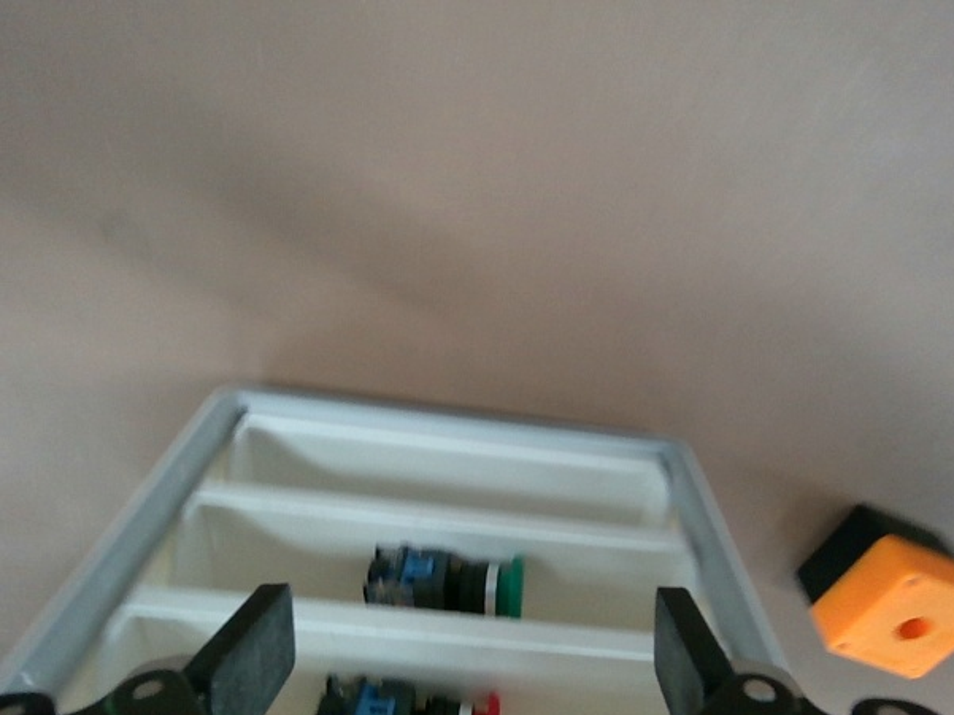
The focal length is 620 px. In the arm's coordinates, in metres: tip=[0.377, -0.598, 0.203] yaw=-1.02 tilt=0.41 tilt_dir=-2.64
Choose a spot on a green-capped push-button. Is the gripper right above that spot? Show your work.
Green-capped push-button: at (446, 580)
Where the gripper would land: (500, 317)
Gap right in the image ≈ -0.026 m
Gap up in the image ≈ -0.098 m
Image right, in the arm's axes = (cos(yaw), sin(yaw)) = (cos(-1.02), sin(-1.02)) = (0.523, -0.852)
Image up, in the arm's axes = (-sin(yaw), cos(yaw)) = (0.852, 0.523)
Move = gap right × image right + gap up × image up = -0.026 × (0.523, -0.852) + (-0.098) × (0.852, 0.523) = (-0.097, -0.029) m
New position = tip + move = (0.377, -0.598) + (-0.097, -0.029) = (0.280, -0.627) m
Distance to move = √((-0.097)² + (-0.029)²) = 0.101 m
Lined up (within 0.02 m)? 0.101 ≥ 0.02, so no
